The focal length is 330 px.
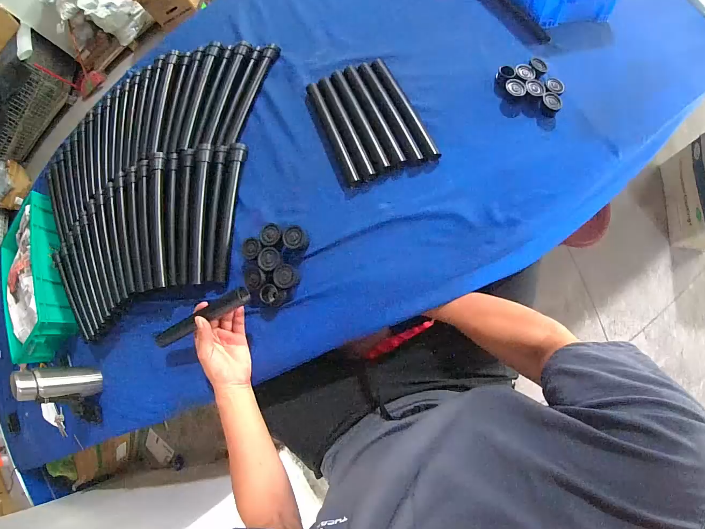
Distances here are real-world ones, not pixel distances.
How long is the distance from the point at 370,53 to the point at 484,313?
0.485m

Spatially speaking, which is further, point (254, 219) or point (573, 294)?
point (573, 294)

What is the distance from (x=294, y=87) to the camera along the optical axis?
0.537m

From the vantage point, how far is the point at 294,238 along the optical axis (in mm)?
474

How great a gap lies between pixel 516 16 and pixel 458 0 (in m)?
0.126

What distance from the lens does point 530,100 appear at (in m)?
0.438

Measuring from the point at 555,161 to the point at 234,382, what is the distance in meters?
0.597

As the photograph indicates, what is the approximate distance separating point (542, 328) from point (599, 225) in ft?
2.278

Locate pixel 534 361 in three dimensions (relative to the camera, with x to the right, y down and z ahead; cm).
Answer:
(22.0, 11.8, 34.2)

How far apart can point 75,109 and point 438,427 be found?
3.269m

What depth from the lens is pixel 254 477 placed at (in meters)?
0.368

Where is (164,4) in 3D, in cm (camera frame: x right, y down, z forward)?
(-120.7, -166.6, 133.5)

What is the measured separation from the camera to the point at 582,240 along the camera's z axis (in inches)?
31.88

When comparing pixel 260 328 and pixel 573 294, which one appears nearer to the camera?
pixel 260 328

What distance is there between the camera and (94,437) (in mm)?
570

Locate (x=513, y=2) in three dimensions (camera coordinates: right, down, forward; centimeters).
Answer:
(32.6, -53.2, 44.8)

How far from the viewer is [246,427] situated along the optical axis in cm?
41.9

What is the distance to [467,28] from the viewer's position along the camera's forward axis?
1.587 feet

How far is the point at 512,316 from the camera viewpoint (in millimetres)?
375

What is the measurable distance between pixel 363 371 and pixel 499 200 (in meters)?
0.352
